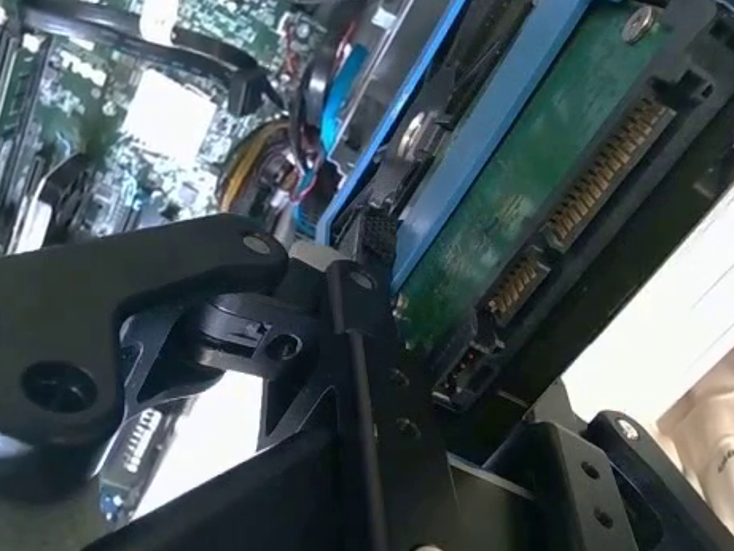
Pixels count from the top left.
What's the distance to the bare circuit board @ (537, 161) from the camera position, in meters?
About 0.107 m from the camera.
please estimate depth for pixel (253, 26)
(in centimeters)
Roughly 36.3 cm from the viewpoint.
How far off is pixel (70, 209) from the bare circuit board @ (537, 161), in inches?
Looks like 13.9 in.
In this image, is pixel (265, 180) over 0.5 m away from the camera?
No.
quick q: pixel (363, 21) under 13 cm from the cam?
No.
